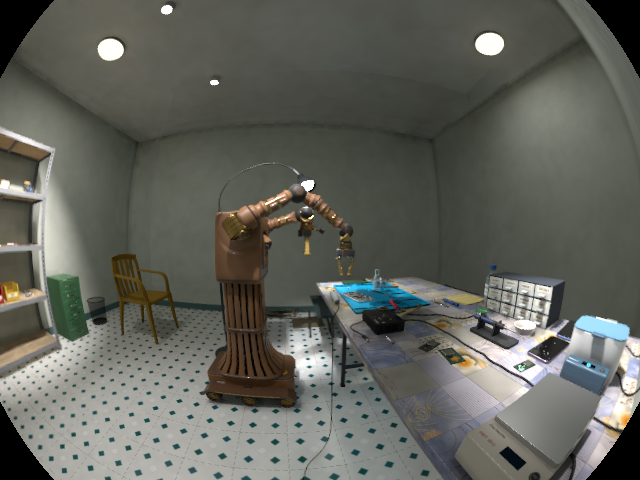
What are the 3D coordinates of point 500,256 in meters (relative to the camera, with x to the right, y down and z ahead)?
(1.961, 0.179, 1.768)

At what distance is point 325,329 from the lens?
7.176 feet

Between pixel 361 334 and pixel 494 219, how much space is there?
2316 millimetres

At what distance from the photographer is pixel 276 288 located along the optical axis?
2.710m

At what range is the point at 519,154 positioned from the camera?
137.9 centimetres

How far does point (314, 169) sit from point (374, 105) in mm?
1151

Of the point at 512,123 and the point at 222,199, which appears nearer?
the point at 512,123

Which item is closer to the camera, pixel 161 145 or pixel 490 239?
pixel 490 239

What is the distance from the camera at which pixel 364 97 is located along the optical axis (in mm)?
2076

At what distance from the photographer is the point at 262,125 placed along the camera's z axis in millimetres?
2667

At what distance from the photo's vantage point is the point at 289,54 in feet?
4.565

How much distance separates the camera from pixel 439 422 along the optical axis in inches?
7.62

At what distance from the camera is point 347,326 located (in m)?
0.599

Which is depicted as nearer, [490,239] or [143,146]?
[490,239]

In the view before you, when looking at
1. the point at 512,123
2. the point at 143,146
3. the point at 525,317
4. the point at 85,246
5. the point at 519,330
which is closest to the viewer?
the point at 519,330

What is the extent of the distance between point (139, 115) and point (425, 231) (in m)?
4.347

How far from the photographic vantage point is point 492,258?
1.890m

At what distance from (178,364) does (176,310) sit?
1463 millimetres

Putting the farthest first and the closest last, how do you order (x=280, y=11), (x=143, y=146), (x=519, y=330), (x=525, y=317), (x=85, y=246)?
(x=143, y=146)
(x=85, y=246)
(x=280, y=11)
(x=525, y=317)
(x=519, y=330)

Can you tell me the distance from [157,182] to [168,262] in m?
1.202

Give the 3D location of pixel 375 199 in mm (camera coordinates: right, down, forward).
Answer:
(758, -553, 2849)

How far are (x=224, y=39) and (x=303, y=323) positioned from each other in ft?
9.629

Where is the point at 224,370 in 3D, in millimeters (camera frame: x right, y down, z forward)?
(-543, 742, 989)
